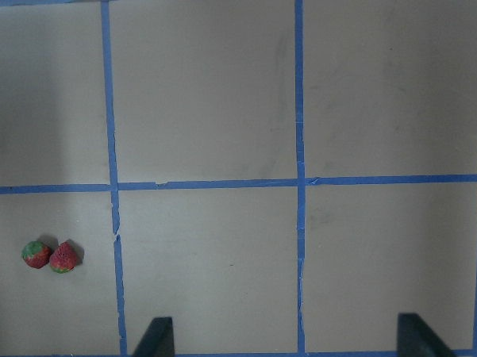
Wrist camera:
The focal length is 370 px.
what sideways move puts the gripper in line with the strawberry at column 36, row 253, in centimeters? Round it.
29 centimeters to the left or so.

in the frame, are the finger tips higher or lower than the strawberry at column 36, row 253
The finger tips are lower in the frame.

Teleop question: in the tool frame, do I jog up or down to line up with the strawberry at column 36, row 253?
You'd move down.

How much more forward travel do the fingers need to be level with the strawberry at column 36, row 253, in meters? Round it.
0.29 meters forward.

